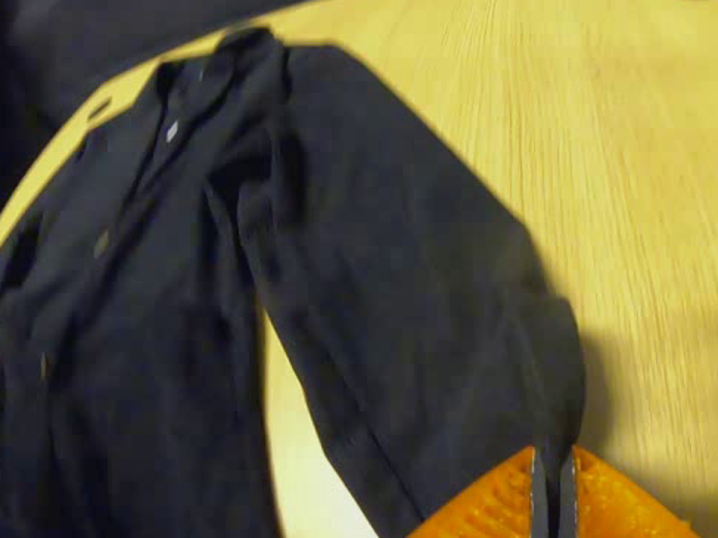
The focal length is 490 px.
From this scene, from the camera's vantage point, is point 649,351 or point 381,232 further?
point 381,232

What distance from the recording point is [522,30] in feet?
1.238

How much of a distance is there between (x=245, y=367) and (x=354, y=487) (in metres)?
0.097

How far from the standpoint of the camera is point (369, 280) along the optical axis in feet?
0.813

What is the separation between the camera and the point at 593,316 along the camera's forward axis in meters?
0.191

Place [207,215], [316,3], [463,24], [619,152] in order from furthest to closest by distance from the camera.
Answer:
1. [316,3]
2. [463,24]
3. [207,215]
4. [619,152]

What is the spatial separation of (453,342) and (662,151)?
0.570 feet

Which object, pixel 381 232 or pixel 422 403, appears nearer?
pixel 422 403

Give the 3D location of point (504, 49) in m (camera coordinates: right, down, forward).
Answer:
(0.106, -0.213, 0.362)

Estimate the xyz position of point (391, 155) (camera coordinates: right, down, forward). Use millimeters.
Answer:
(17, -81, 301)

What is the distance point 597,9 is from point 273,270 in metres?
0.393

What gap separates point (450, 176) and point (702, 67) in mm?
218

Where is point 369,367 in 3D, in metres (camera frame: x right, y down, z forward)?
(0.003, 0.050, 0.219)

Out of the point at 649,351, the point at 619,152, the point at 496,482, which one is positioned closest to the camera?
the point at 496,482

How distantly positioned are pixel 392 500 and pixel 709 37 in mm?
439

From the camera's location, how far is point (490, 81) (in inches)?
13.15

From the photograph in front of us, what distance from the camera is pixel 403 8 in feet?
1.671

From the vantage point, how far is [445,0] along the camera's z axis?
0.485 m

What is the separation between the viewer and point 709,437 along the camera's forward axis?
0.451 feet

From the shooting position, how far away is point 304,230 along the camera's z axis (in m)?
0.286

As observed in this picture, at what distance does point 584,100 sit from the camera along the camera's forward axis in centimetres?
28.2

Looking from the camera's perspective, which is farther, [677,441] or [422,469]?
[422,469]

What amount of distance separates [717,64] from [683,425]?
0.308 meters
